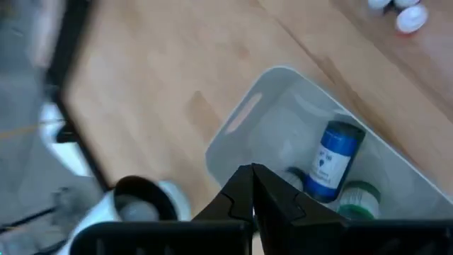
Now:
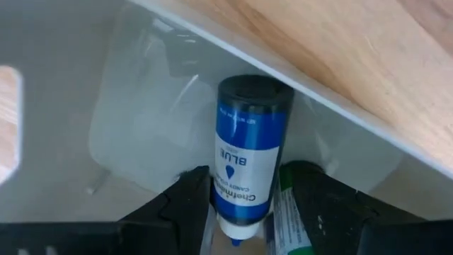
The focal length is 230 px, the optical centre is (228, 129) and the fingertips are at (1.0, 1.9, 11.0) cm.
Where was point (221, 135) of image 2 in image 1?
[323, 143]
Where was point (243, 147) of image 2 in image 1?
[332, 150]
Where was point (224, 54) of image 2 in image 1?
[334, 106]
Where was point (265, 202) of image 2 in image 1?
[335, 189]
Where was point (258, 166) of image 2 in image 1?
[337, 164]
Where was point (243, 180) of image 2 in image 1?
[327, 169]
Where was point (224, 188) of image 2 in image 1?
[315, 172]
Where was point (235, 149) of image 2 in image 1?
[328, 151]
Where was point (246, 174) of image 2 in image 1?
[329, 166]
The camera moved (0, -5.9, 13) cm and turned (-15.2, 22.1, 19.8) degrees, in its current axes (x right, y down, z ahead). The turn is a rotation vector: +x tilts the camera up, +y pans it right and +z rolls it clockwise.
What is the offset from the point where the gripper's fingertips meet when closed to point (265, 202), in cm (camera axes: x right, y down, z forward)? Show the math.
In image 1: (335, 189)
Lens distortion: small
Corrected for the turn = (335, 189) rotated by (15.2, -22.1, -19.8) degrees = (242, 104)
Parallax in y = 104 - 202 = -98 px
Pixels from centre = 104 - 129 = -25 px
Depth = (focal length * move down - pixels from centre * move ahead) / parallax = (230 * (-5.9) - (-25) * 13) / (-98) = (-1357 - (-325)) / (-98) = -1032 / (-98) = 10.5 cm
Right of the camera = (x - centre x) * depth / focal length = (265 - 228) * 10.5 / 230 = 1.7 cm
Down from the camera = (y - centre y) * depth / focal length = (202 - 129) * 10.5 / 230 = 3.3 cm
Offset = (right, down, depth) - fingertips = (1.7, 3.3, 10.5) - (1.0, 1.9, 11.0) = (0.7, 1.4, -0.5) cm
If I closed now, would that point be between the fingertips? maybe
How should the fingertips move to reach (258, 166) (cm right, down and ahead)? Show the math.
In image 1: (337, 164)
Lens distortion: small
Corrected for the turn = (337, 164) rotated by (15.2, -22.1, -19.8) degrees = (238, 81)
Parallax in y = 81 - 166 = -85 px
Pixels from centre = 81 - 129 = -48 px
Depth = (focal length * move down - pixels from centre * move ahead) / parallax = (230 * (-5.9) - (-48) * 13) / (-85) = (-1357 - (-624)) / (-85) = -733 / (-85) = 8.6 cm
Right of the camera = (x - centre x) * depth / focal length = (258 - 228) * 8.6 / 230 = 1.1 cm
Down from the camera = (y - centre y) * depth / focal length = (166 - 129) * 8.6 / 230 = 1.4 cm
Offset = (right, down, depth) - fingertips = (1.1, 1.4, 8.6) - (1.0, 1.9, 11.0) = (0.1, -0.5, -2.4) cm
If I closed now, would that point be between the fingertips? maybe
